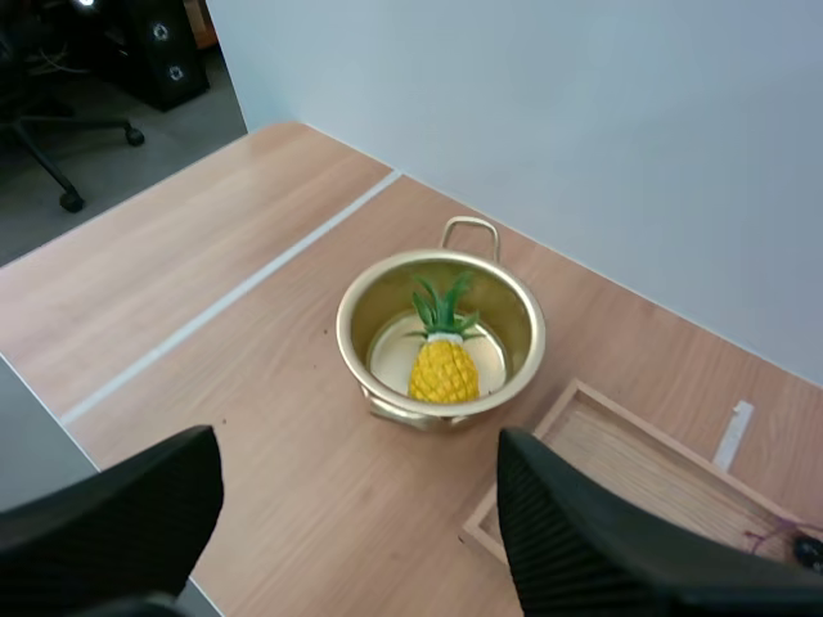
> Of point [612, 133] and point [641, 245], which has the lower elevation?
point [641, 245]
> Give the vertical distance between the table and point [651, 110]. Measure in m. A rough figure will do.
0.18
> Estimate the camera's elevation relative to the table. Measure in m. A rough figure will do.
0.39
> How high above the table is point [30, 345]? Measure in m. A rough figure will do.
0.00
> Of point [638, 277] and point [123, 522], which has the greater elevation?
point [123, 522]
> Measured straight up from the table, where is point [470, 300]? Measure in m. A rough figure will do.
0.03
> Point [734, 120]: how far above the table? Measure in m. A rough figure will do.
0.20
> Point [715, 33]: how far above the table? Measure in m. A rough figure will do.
0.25
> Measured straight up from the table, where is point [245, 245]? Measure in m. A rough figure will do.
0.00
